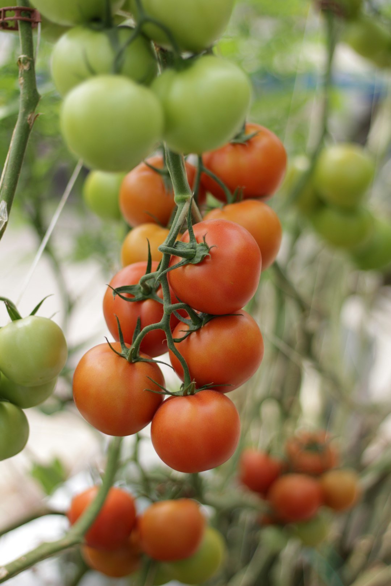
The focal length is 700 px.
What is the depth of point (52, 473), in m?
1.065
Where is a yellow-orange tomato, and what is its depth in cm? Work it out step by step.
Location: (254, 225)
Opposite edges: (229, 204), (280, 245)
Span in pixels = √((280 − 229)² + (245 − 204)²) = 65 px
True span ≈ 5.5 cm
Depth = focal length × true span / span in pixels = 700 × 5.5 / 65 = 59.2 cm
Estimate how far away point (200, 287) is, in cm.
47.5
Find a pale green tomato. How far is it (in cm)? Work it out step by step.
Location: (100, 56)
Opposite edges: (51, 59), (152, 53)
Span in pixels = √((152 − 51)² + (59 − 53)²) = 101 px
True span ≈ 6.2 cm
Depth = focal length × true span / span in pixels = 700 × 6.2 / 101 = 43.0 cm
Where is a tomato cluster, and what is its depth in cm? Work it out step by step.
Location: (149, 538)
Opposite edges: (70, 520), (223, 554)
Span in pixels = √((223 − 70)² + (554 − 520)²) = 157 px
True span ≈ 18.3 cm
Depth = focal length × true span / span in pixels = 700 × 18.3 / 157 = 81.6 cm
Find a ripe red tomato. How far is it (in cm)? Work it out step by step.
Location: (218, 269)
Opposite edges: (196, 309), (243, 228)
Span in pixels = √((243 − 196)² + (309 − 228)²) = 94 px
True span ≈ 6.5 cm
Depth = focal length × true span / span in pixels = 700 × 6.5 / 94 = 48.4 cm
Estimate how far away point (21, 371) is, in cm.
51.7
